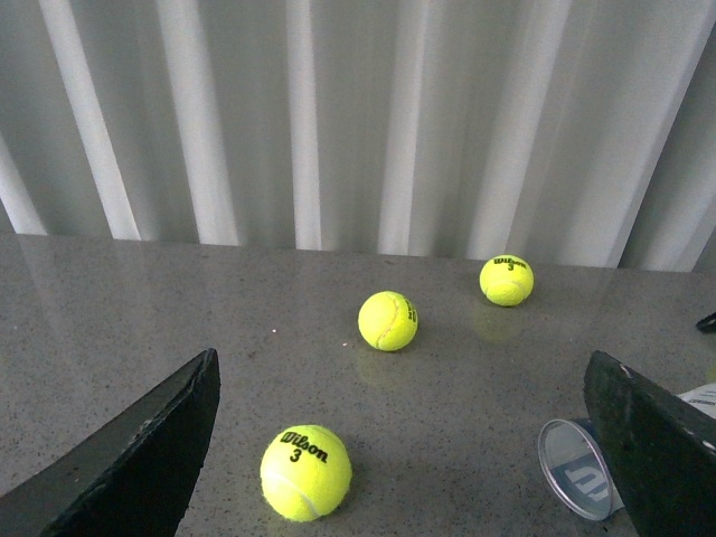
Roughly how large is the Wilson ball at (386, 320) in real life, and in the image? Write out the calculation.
Real size ≈ 6.8 cm
Opposite edges: (366, 300), (409, 342)
Size in pixels = √((409 − 366)² + (342 − 300)²) = 60 px
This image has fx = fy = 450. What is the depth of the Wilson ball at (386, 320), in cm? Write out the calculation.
Depth = focal length × real size / size in pixels = 450 × 6.8 / 60 = 51.0 cm
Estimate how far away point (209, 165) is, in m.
0.644
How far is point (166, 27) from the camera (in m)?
0.548
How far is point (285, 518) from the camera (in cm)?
33.9
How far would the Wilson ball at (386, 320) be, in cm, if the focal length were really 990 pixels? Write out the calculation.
Depth = focal length × real size / size in pixels = 990 × 6.8 / 60 = 112.2 cm
